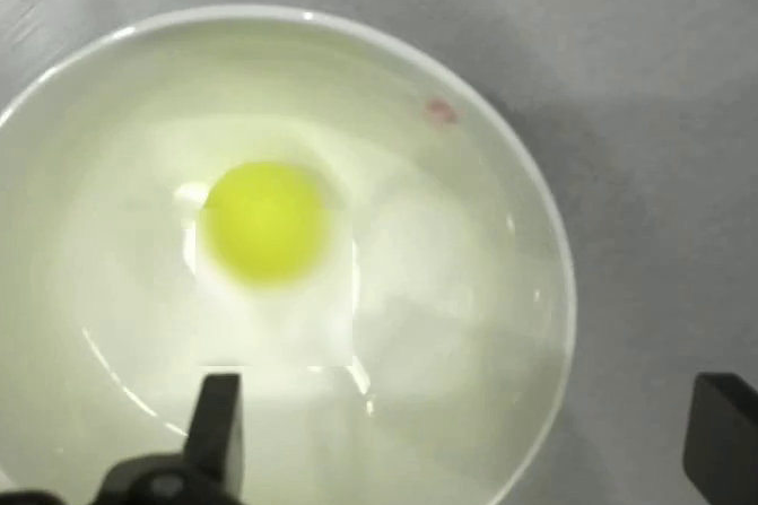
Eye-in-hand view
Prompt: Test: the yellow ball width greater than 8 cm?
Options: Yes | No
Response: No

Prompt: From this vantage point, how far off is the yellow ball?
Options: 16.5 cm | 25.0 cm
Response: 25.0 cm

